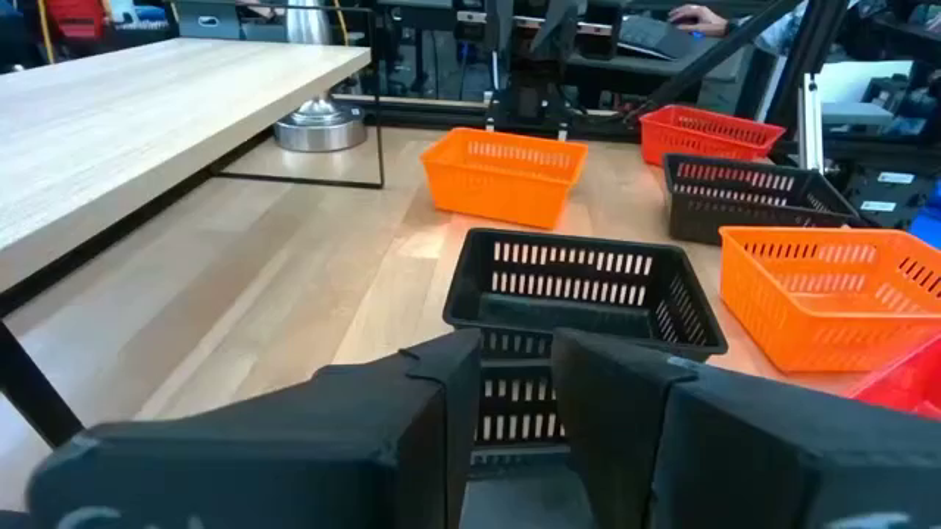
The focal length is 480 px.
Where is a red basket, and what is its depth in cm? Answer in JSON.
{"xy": [681, 130], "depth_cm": 68.2}
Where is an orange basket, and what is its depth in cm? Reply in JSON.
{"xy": [831, 291], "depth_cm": 41.8}
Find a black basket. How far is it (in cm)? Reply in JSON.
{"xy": [703, 181], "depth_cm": 55.8}
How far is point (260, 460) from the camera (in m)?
0.037
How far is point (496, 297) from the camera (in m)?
0.392
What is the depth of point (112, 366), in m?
0.310
